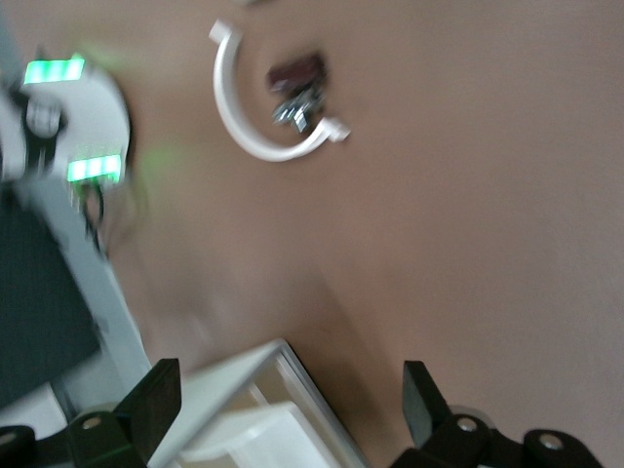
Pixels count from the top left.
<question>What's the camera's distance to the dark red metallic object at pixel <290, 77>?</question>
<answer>39.3 cm</answer>
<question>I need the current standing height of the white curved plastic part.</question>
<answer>2.2 cm</answer>
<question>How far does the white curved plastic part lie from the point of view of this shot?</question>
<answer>42.3 cm</answer>
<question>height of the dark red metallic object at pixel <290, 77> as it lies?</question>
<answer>2.5 cm</answer>
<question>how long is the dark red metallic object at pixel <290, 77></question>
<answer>6.5 cm</answer>
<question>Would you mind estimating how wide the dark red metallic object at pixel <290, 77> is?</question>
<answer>2.7 cm</answer>
